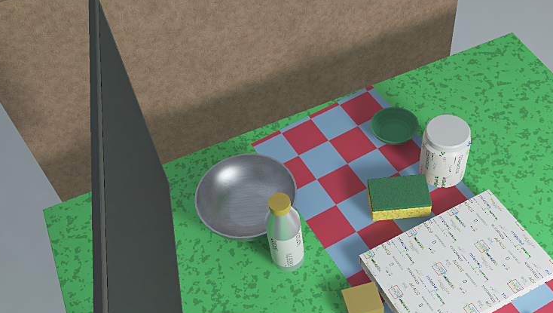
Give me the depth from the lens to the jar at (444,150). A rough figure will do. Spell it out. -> nine hundred ninety-four millimetres
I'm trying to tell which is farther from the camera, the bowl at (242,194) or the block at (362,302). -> the bowl
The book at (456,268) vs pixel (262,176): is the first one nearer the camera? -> yes
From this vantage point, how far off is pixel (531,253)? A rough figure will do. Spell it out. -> nine hundred fifty-six millimetres
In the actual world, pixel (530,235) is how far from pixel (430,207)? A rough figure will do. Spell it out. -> one hundred forty-seven millimetres
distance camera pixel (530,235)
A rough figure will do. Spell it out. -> nine hundred seventy-three millimetres
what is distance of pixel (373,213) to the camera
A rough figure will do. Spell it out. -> one thousand twenty-five millimetres
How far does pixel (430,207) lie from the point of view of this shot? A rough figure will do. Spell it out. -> one thousand nineteen millimetres
